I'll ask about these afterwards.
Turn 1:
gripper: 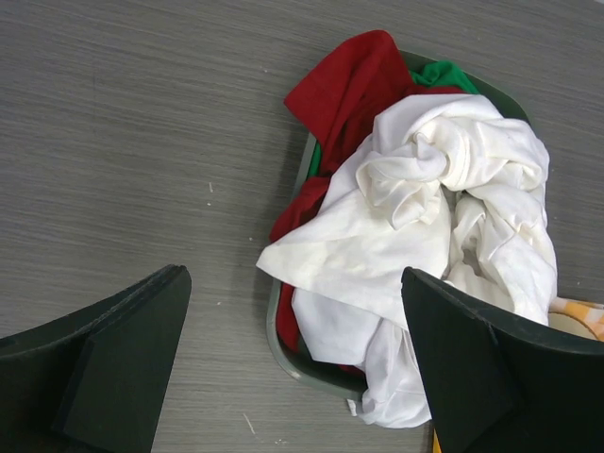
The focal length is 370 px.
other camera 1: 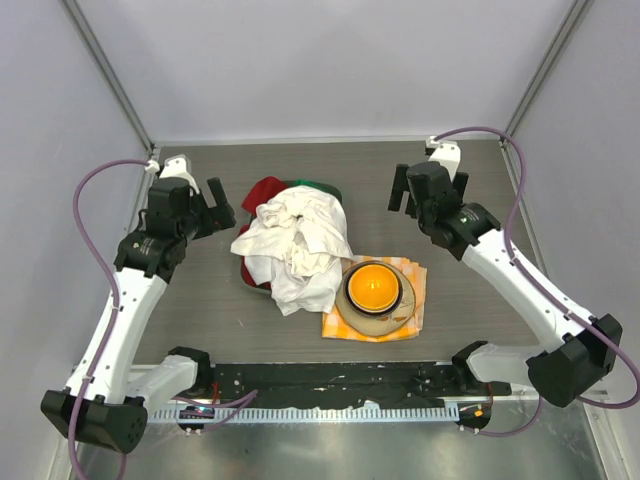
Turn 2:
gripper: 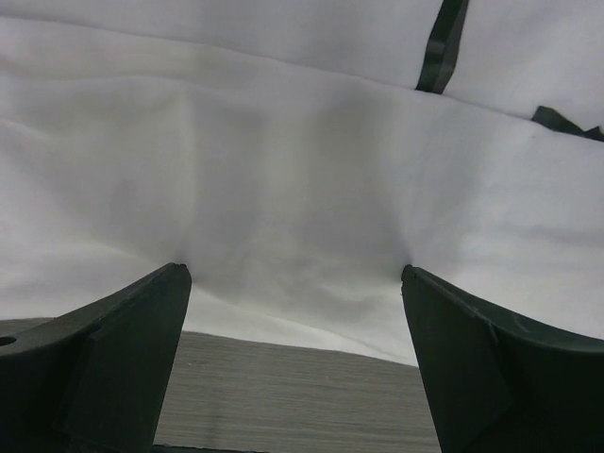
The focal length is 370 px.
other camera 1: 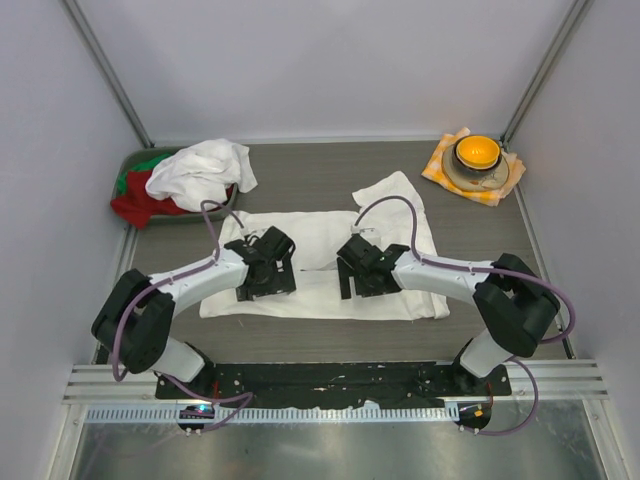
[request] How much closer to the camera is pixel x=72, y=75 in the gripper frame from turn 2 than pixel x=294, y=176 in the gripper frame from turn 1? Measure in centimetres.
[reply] 28.3
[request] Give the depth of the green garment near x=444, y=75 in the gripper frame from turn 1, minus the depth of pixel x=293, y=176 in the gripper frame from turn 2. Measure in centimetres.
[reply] 24.3
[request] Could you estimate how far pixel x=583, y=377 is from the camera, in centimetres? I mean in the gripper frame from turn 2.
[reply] 5.5
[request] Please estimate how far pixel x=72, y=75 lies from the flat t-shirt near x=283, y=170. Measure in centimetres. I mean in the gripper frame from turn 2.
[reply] 7.7
